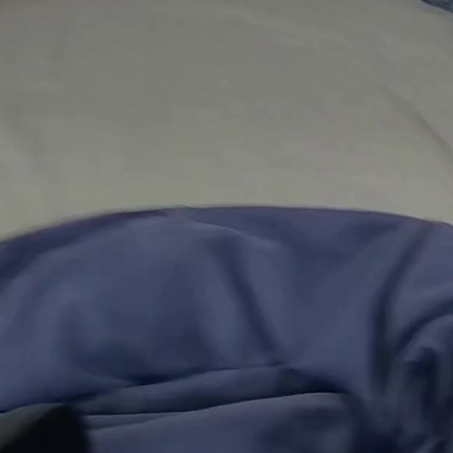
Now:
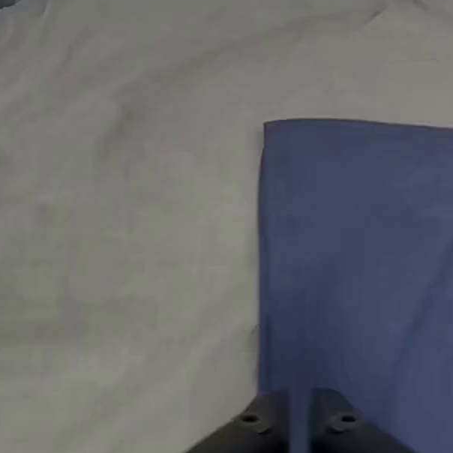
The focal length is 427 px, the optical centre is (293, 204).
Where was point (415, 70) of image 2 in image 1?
[128, 42]
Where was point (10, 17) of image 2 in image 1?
out of view
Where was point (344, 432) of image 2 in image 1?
on the gripper
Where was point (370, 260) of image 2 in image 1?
out of view
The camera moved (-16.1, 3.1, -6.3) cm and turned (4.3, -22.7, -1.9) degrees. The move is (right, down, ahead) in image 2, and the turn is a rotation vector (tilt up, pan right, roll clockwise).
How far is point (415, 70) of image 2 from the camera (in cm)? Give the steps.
In image 1: (128, 42)
Lens distortion: too large to triangulate
Depth ≈ 55.0 cm
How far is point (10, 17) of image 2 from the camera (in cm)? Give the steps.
In image 1: out of view, so can't triangulate
Depth ≈ 79.0 cm
